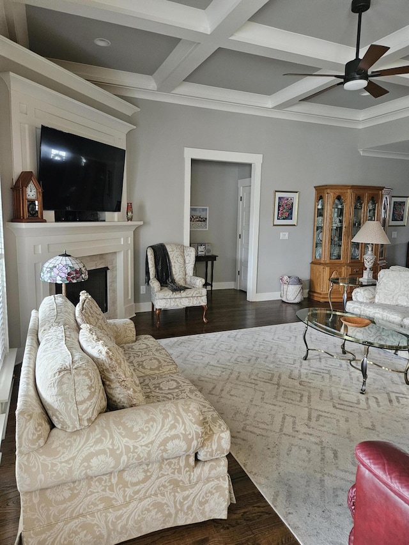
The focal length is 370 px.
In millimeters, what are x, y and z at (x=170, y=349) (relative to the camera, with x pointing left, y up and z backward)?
(373, -854, -4172)

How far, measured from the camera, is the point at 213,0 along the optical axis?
3201 millimetres

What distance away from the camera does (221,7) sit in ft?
10.5

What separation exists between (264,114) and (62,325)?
5261 millimetres

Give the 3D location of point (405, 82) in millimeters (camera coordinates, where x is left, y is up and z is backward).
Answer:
(-2455, 2318, -4578)

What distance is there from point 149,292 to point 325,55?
3804 millimetres

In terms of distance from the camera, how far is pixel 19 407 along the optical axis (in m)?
1.43

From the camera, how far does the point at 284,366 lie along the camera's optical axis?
3.79m

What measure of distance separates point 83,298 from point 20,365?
1532 mm

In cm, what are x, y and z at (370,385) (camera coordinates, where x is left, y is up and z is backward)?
(-151, -103, -340)

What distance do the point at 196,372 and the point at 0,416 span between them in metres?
1.68

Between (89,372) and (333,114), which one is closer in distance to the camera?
(89,372)

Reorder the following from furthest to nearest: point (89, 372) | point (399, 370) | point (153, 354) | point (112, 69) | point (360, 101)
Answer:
point (360, 101) > point (112, 69) > point (399, 370) > point (153, 354) > point (89, 372)

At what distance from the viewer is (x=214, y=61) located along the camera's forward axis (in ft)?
14.5

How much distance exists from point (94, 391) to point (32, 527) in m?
0.59

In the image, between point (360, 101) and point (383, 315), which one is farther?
point (360, 101)

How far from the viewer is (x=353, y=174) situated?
7113 millimetres

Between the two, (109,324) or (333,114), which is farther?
(333,114)

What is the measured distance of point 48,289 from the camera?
3.71 meters

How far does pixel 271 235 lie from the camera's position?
6.59m

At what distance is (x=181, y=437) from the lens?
1653 mm

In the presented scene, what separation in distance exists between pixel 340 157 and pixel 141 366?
5971 millimetres

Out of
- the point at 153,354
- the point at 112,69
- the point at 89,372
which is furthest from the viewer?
the point at 112,69
